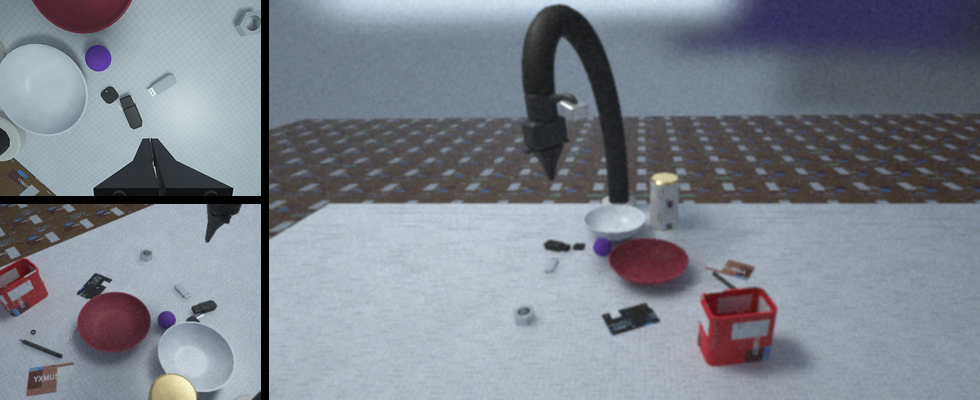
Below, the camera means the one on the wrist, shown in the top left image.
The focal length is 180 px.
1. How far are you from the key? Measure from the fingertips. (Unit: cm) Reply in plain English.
It measures 18.3 cm.
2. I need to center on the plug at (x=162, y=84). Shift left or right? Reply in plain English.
Confirmed: right.
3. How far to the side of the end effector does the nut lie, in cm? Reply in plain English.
14.1 cm to the right, approximately.
